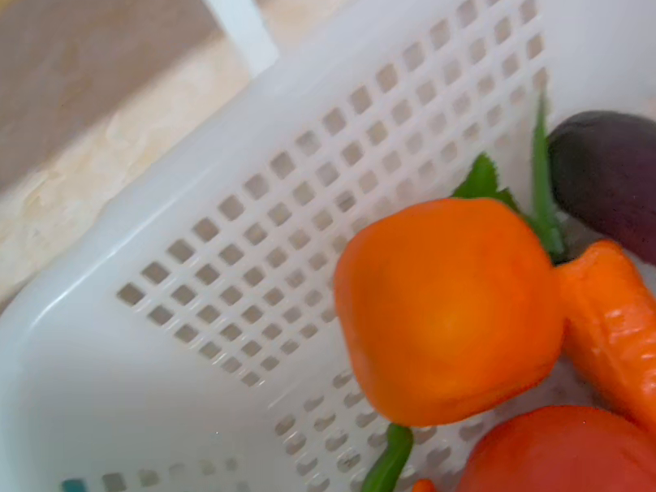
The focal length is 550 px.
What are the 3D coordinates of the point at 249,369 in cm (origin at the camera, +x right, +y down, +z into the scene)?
(-3.1, 4.8, 22.0)

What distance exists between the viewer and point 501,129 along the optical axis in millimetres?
208

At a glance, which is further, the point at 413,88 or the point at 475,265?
the point at 413,88

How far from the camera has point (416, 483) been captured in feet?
0.642

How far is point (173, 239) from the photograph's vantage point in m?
0.173

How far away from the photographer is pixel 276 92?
16.8 centimetres

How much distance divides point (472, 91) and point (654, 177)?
0.065m

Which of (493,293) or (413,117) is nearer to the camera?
(493,293)

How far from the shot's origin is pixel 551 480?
0.446 feet

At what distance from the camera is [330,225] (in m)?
0.197

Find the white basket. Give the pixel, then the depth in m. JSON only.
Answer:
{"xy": [442, 4], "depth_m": 0.169}

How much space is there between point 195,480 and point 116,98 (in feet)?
0.784

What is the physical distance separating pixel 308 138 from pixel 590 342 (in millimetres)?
111

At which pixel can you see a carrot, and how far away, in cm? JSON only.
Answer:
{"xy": [645, 357], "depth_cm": 16.6}

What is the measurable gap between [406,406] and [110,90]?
281 millimetres

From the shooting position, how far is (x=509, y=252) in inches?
6.39

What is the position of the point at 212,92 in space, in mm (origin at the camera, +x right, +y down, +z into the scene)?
(-65, -81, 325)

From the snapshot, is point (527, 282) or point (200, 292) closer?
point (527, 282)

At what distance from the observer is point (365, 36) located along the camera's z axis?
16.6 centimetres
